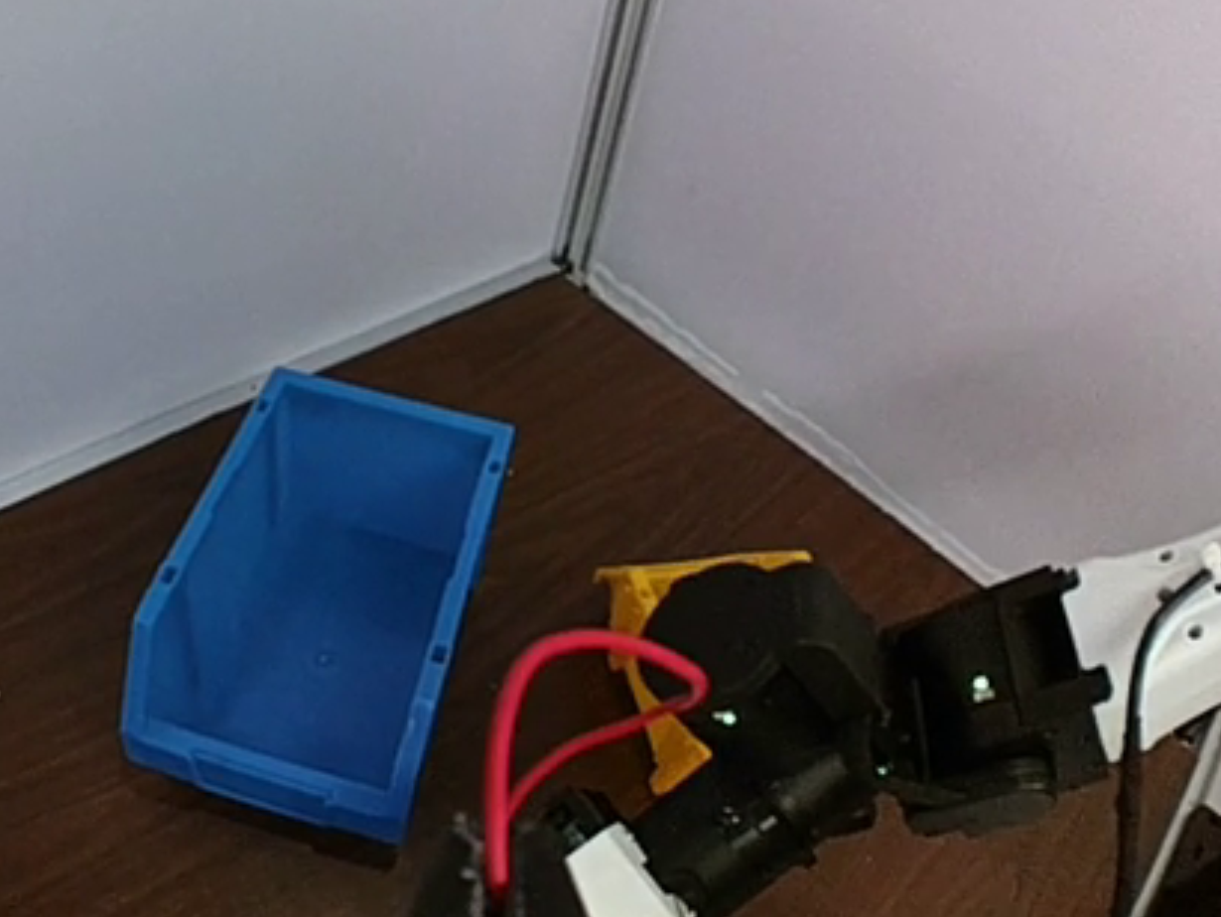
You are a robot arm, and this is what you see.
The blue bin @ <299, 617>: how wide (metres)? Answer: The blue bin @ <299, 617>: about 0.149 m.
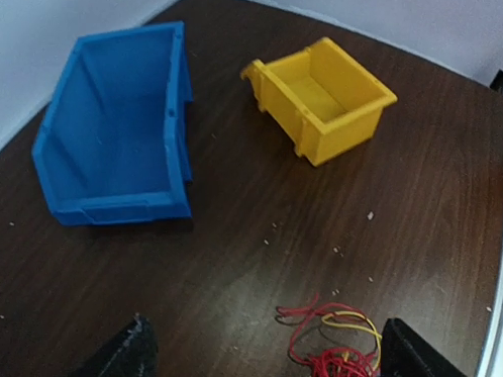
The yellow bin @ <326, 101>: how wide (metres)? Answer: The yellow bin @ <326, 101>: about 0.128 m.
